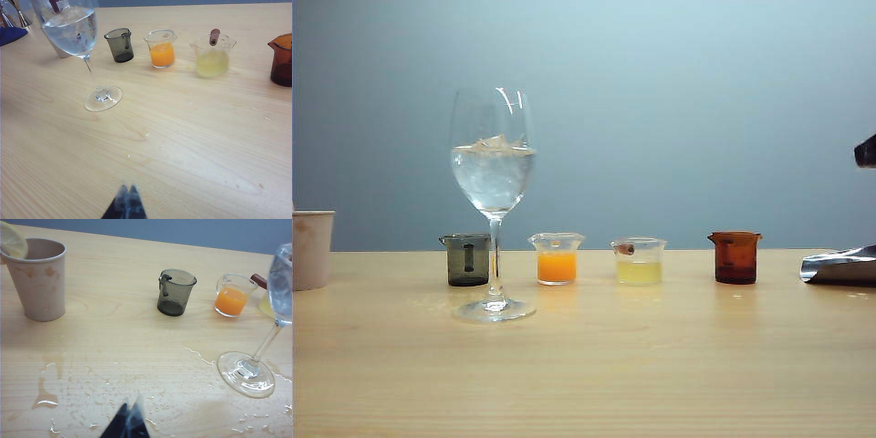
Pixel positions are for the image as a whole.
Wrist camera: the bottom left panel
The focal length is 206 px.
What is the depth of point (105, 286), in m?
0.393
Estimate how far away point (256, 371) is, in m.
0.279
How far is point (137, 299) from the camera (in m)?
0.376
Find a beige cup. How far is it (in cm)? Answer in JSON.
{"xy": [38, 278], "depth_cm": 24.5}
